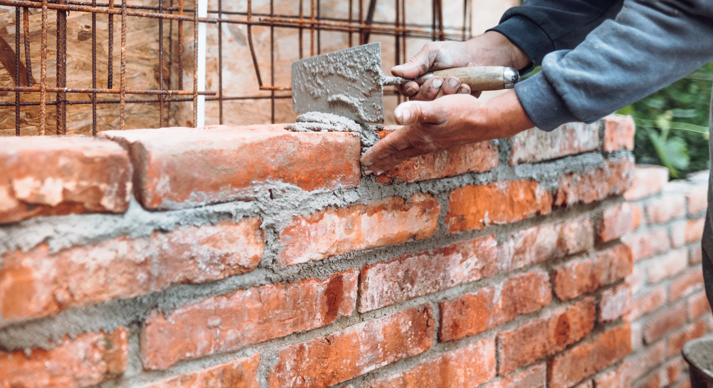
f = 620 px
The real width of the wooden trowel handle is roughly 2.8 cm.
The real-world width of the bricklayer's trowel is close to 8.9 cm.
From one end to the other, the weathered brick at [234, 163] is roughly 24.4 cm.
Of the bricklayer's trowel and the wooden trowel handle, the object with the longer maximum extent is the bricklayer's trowel.
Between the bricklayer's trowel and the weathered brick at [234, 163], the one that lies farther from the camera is the bricklayer's trowel.
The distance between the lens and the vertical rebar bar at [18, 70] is 83.8 cm.
